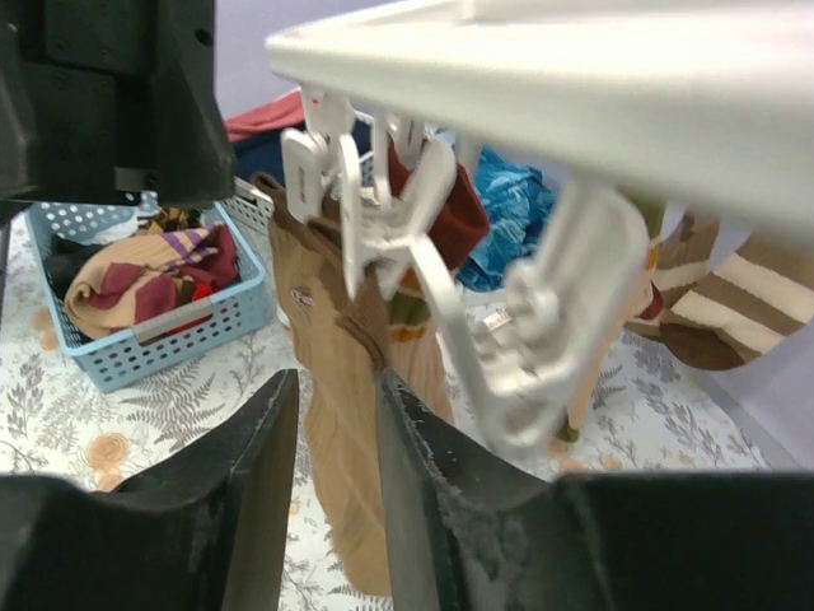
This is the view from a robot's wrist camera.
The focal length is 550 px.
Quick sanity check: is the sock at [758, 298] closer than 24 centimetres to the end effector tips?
no
